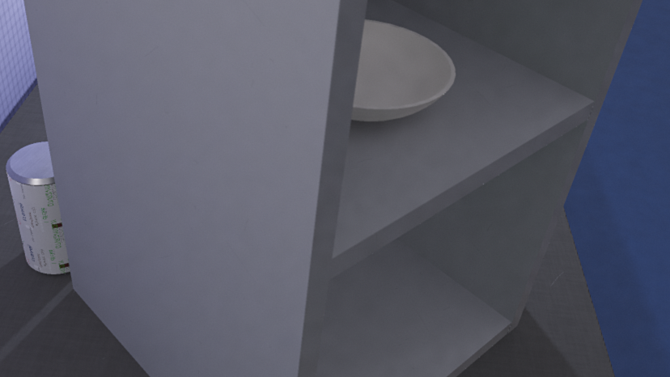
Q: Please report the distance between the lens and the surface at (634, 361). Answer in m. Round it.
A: I'd estimate 1.55m.
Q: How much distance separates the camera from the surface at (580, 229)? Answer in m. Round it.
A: Around 1.87m.
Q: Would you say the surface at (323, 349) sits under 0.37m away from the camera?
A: no
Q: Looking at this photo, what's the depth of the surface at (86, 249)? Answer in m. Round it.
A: The depth is 0.64m.
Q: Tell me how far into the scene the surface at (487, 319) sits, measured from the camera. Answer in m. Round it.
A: I'd say 0.72m.
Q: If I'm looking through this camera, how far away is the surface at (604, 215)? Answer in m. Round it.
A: Its depth is about 1.93m.
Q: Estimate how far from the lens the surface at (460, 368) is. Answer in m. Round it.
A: Roughly 0.67m from the viewpoint.
